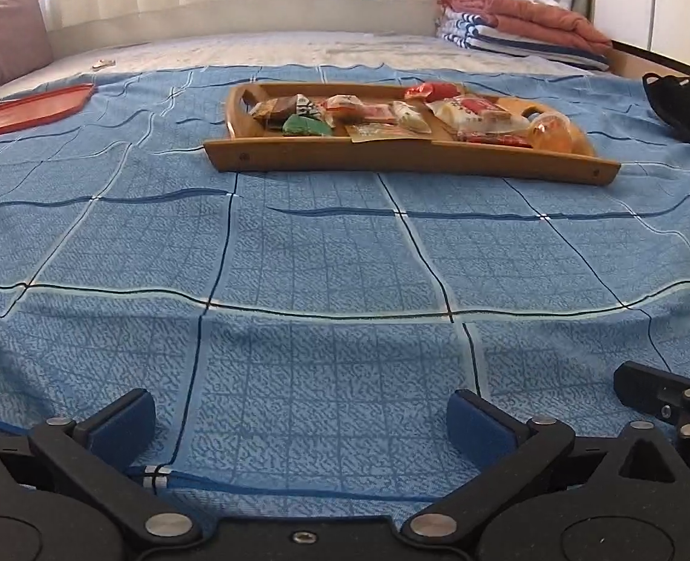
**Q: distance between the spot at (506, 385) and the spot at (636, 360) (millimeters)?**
80 mm

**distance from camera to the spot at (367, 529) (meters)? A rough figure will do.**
0.06 m

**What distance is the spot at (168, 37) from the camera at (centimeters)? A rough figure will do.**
143 cm

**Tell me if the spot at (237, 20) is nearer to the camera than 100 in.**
Yep

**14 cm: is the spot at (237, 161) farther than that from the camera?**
Yep

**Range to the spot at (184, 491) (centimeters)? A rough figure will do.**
12 cm

